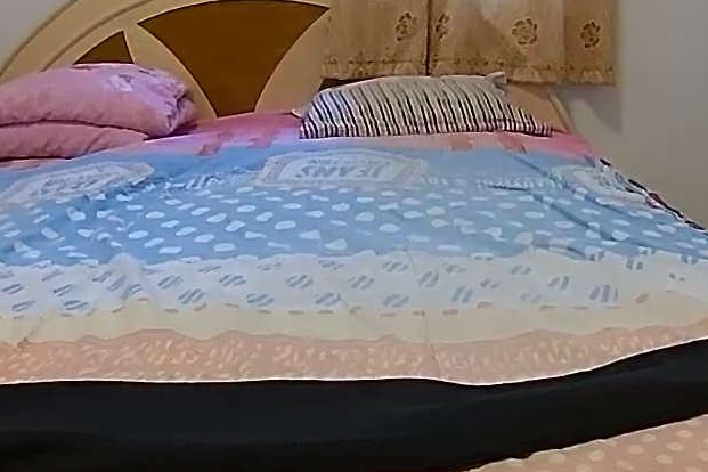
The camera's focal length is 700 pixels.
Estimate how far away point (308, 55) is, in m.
1.91
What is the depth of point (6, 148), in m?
1.49
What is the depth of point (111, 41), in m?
1.83
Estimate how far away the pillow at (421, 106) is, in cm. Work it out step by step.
Real size ≈ 54.4 cm
Opposite edges: (305, 108), (516, 105)
Size in the image = √((516 - 305)² + (108 - 105)²) = 211 px
Distance = focal length × real size / size in the image = 700 × 54.4 / 211 = 180.5 cm
